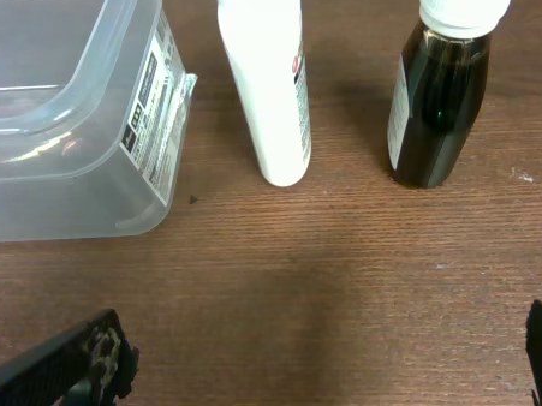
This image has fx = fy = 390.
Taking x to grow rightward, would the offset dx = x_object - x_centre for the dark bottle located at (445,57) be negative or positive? positive
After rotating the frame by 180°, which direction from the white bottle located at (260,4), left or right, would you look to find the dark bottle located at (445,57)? left
